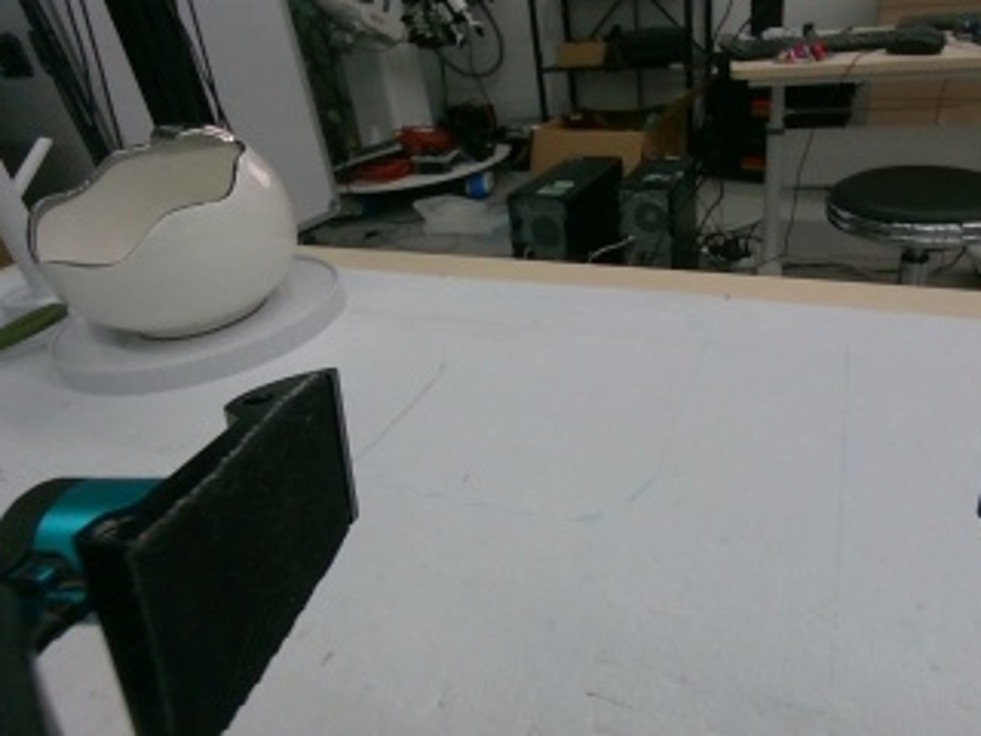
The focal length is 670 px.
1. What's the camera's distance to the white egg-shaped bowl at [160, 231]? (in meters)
Its depth is about 0.331 meters.
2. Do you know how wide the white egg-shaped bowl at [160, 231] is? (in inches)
Probably around 5.0 inches.
